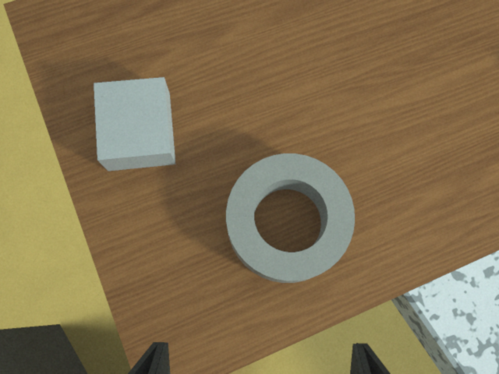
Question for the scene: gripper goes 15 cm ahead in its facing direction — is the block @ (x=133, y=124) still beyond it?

no

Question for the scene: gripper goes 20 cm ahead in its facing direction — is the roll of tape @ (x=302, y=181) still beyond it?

no

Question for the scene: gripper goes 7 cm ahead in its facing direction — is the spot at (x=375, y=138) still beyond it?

yes

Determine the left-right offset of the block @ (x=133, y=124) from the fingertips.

0.057 m to the left

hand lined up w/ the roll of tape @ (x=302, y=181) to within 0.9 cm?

no

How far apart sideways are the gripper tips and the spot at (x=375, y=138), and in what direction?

0.055 m to the right

